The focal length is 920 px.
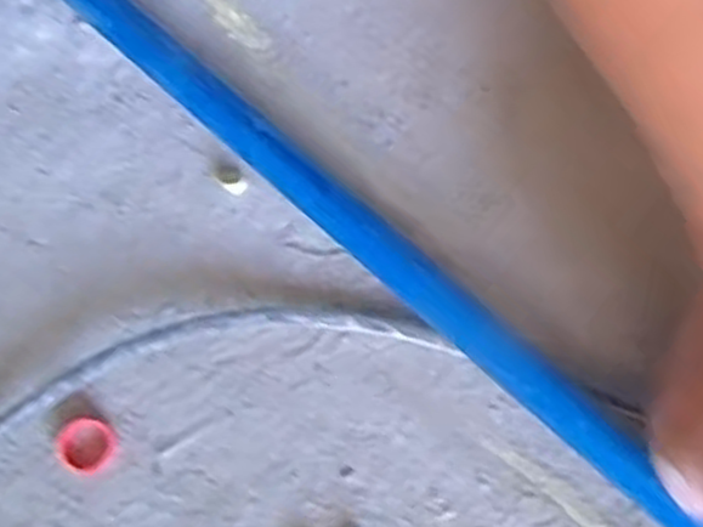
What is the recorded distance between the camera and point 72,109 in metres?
0.40

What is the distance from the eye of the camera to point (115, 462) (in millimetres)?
355

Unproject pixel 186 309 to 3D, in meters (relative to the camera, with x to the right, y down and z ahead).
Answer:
(-0.066, 0.018, 0.372)

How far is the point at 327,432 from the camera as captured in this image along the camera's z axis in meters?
0.36

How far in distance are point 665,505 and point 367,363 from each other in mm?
121

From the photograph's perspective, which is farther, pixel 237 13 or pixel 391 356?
pixel 237 13

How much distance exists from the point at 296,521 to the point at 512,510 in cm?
8.1

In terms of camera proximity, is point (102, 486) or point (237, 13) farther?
point (237, 13)

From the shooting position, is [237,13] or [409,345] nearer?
[409,345]

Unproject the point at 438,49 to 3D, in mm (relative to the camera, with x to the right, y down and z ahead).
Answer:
(37, -91, 392)

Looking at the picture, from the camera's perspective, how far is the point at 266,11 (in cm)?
40.3

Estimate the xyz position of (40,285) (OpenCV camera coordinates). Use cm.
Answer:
(-12.6, 0.9, 37.7)

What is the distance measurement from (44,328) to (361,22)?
0.601 feet

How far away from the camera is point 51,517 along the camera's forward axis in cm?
35.0

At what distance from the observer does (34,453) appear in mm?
358

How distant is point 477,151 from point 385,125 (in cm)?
4.0

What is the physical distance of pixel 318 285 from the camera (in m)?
0.37

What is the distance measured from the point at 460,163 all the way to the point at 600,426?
122 millimetres

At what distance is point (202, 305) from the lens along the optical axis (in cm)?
37.2

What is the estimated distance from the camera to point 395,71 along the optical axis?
0.39 metres

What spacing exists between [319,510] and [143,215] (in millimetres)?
139
